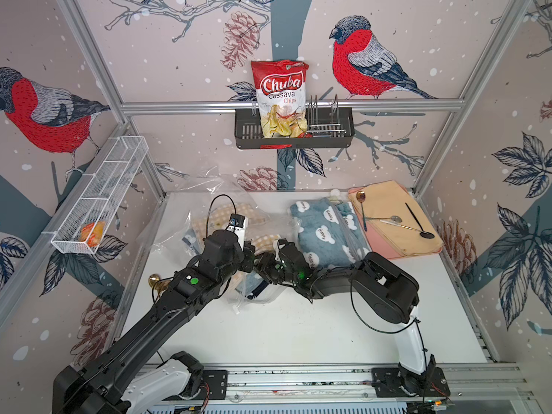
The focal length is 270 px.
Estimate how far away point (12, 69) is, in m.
0.589
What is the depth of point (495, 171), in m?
0.817
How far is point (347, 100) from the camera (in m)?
0.976
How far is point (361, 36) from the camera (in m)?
0.820
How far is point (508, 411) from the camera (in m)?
0.720
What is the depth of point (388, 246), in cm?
104.1
